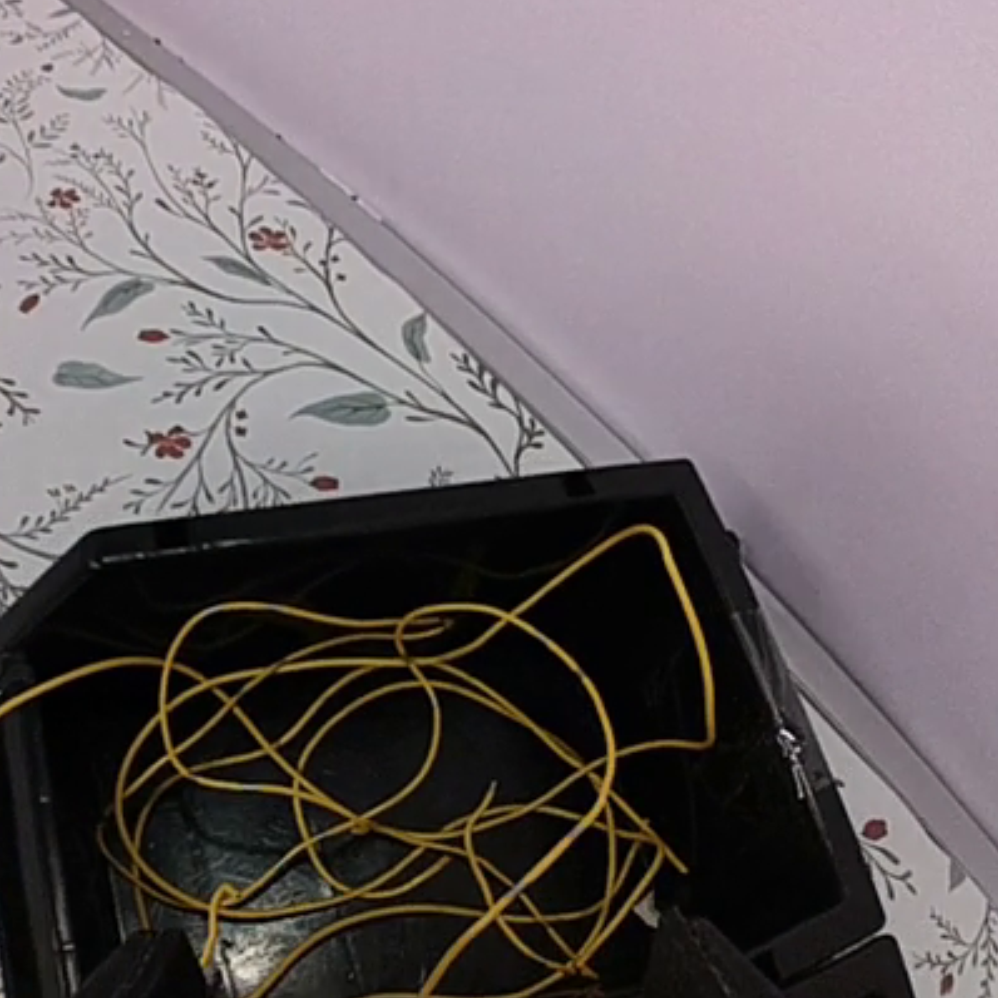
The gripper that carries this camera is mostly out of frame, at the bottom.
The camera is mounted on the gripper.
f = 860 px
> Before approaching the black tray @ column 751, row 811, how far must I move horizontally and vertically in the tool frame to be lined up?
Right by 7.7 cm, down by 4.5 cm
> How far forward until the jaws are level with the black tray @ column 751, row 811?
7.0 cm
